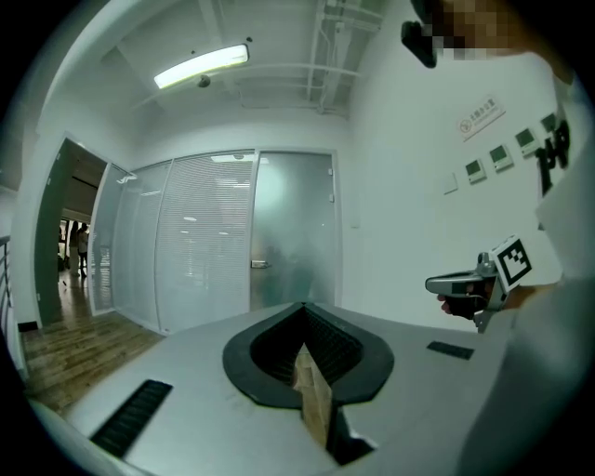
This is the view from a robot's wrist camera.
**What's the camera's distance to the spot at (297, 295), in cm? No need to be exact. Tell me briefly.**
From where the picture was taken, the spot at (297, 295) is about 132 cm away.

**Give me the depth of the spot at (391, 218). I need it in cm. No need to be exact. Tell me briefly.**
The spot at (391, 218) lies at roughly 90 cm from the camera.

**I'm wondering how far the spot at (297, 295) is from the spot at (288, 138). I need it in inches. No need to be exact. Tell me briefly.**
The spot at (288, 138) and the spot at (297, 295) are 69 in apart.

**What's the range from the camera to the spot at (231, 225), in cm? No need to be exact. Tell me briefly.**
Relative to the camera, the spot at (231, 225) sits at a depth of 134 cm.

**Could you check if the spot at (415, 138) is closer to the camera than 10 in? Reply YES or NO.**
NO.

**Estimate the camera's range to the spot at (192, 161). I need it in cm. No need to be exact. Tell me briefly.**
Along the camera's viewing axis, the spot at (192, 161) is 138 cm out.

